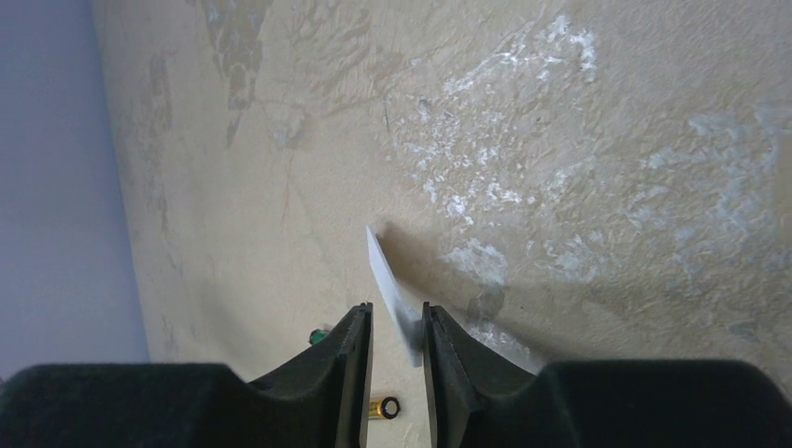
The left/right gap between the gripper fingers and the gold-orange cylindrical battery @ (383, 406) measures 8 millimeters to the left.
